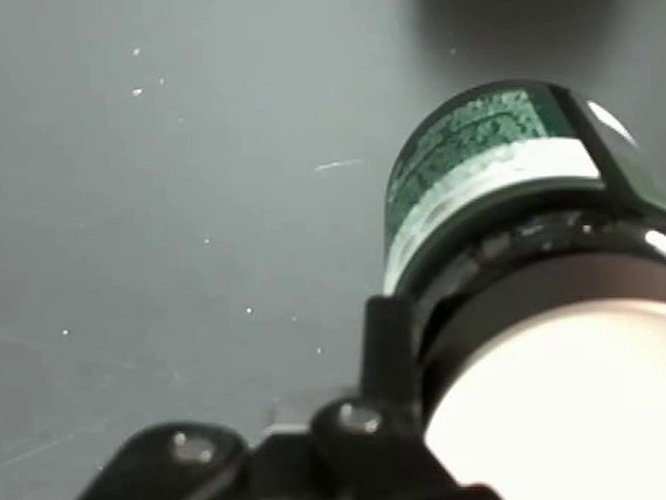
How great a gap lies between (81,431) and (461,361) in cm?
28.2

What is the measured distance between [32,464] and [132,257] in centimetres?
10.2

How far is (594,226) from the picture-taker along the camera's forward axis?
165 millimetres

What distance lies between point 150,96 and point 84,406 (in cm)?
12.7

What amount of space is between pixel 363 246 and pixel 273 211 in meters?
0.03

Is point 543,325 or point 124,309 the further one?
point 124,309

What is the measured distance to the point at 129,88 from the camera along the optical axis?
336 millimetres

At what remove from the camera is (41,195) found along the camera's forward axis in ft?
1.17

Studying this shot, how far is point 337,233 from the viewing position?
0.36 meters

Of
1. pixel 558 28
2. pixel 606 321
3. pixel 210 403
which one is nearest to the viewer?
pixel 606 321

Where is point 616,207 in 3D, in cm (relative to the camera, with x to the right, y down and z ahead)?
(4.6, -0.7, 17.1)

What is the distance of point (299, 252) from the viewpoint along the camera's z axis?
363 millimetres

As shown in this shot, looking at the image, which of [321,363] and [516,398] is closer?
[516,398]

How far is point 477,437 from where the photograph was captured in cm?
15.2

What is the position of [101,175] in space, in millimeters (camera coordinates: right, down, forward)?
(-75, -24, 351)

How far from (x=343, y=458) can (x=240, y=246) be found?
0.25 m

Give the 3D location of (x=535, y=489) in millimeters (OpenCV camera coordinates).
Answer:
(30, 35, 155)

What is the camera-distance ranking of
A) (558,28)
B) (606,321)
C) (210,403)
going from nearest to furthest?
(606,321) → (558,28) → (210,403)

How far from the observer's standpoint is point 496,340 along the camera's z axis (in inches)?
5.81

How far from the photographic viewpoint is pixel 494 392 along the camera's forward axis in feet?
0.49

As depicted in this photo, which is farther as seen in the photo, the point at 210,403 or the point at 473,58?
the point at 210,403

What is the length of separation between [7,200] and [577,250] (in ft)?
0.81

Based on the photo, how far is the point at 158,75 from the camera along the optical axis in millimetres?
334
